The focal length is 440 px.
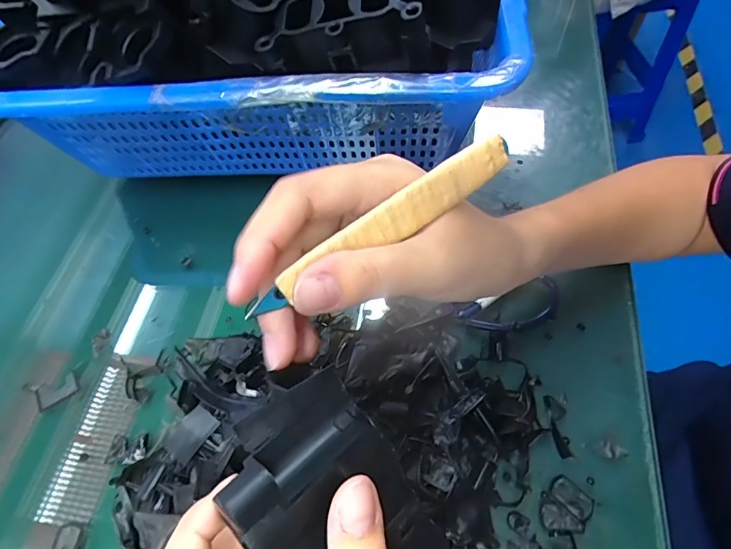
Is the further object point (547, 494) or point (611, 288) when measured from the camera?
point (611, 288)

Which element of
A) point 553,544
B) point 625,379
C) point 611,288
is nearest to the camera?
point 553,544

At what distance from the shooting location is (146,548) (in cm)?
23.0

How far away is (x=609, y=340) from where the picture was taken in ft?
1.00

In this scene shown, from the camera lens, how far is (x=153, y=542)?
23.0 cm

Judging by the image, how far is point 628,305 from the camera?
1.044 feet

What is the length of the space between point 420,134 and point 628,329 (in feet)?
0.66

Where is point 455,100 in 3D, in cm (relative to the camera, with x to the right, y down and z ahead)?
(5.4, -10.5, 26.5)

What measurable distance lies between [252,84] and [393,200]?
0.16 meters

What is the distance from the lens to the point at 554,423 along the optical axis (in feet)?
0.90

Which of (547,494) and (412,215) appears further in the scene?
(547,494)

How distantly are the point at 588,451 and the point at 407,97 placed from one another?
0.787 ft

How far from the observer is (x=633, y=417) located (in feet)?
0.92

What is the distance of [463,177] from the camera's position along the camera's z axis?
16.4cm

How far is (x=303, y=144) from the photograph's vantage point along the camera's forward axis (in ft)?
1.11

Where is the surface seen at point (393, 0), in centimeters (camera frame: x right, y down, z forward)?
(1.6, -15.2, 24.5)

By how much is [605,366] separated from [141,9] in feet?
1.20

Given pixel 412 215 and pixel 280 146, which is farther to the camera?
pixel 280 146

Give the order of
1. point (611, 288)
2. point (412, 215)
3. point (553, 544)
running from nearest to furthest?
point (412, 215) → point (553, 544) → point (611, 288)

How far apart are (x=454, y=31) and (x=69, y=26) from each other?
0.25 meters

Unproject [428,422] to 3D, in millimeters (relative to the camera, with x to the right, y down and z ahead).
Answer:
(39, 91, 271)

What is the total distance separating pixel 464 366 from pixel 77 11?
13.52 inches

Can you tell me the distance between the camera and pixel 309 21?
0.846ft
